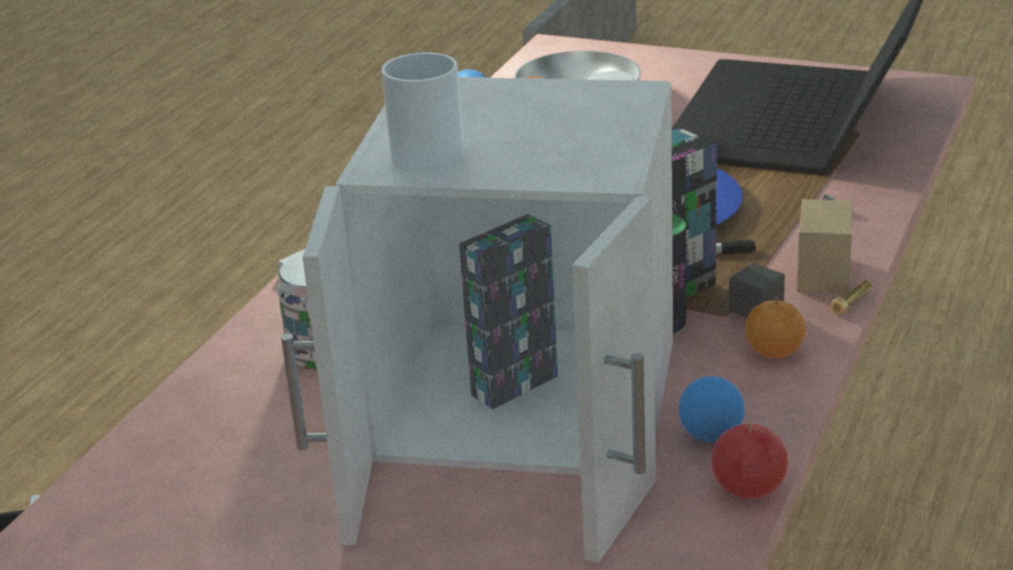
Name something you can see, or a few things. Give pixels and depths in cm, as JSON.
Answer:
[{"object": "bolt", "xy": [849, 298], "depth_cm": 184.1}, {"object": "laptop", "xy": [787, 108], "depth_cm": 230.8}]

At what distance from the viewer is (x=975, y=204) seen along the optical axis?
379.6cm

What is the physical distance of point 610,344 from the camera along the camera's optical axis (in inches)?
55.19

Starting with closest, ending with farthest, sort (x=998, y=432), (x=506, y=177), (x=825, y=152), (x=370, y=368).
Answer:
(x=506, y=177) → (x=370, y=368) → (x=825, y=152) → (x=998, y=432)

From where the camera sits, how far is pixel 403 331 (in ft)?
5.640

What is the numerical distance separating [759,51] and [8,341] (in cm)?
232.7

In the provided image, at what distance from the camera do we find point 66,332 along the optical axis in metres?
3.519

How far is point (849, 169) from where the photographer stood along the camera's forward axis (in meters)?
2.160

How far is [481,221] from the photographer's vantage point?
177.3 cm

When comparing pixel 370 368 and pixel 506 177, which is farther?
pixel 370 368

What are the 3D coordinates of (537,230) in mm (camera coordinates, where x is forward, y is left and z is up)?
(1641, -32, 55)

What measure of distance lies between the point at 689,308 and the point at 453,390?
312 mm

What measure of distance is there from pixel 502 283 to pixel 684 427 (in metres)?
0.235

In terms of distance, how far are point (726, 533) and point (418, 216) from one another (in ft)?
1.639

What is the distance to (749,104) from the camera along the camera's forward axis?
232.7cm

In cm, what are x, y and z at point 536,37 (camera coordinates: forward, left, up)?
(264.9, -4.9, 40.6)

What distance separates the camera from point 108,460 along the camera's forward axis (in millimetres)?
1667

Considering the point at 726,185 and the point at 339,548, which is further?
the point at 726,185
